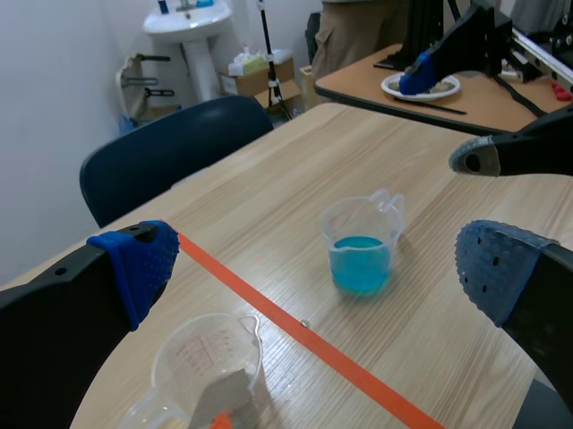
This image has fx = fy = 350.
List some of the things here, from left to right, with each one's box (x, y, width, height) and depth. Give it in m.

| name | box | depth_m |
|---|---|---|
| dark blue chair | [80, 97, 193, 130] | 0.707 |
| clear plastic measuring cup | [119, 314, 143, 115] | 0.351 |
| white pedestal sink | [143, 0, 88, 102] | 2.168 |
| cardboard box | [219, 58, 76, 39] | 2.293 |
| black tripod | [257, 0, 35, 120] | 2.188 |
| clear plastic measuring cup | [321, 189, 84, 106] | 0.473 |
| white plate | [381, 72, 80, 30] | 0.798 |

